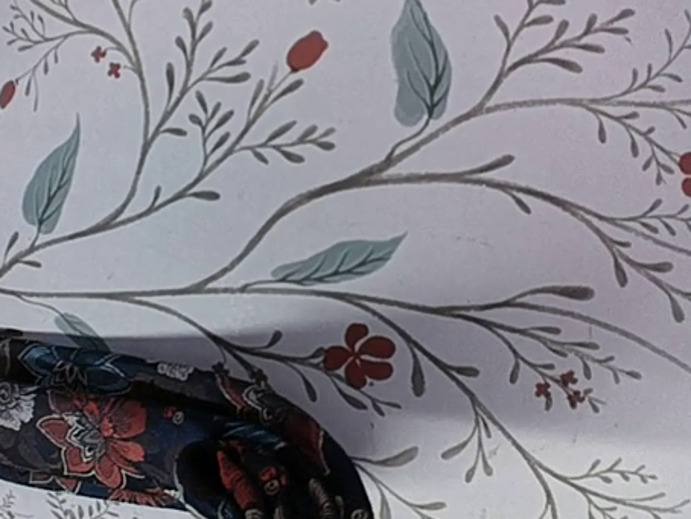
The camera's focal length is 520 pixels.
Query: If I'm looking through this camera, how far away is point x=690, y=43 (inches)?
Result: 3.6 inches
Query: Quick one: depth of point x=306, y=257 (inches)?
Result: 4.5 inches
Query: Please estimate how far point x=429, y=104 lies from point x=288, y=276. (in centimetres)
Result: 4.8 centimetres
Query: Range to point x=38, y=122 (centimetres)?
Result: 11.7 centimetres
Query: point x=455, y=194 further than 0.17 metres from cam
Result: no
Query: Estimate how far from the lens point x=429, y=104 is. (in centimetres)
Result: 10.3 centimetres
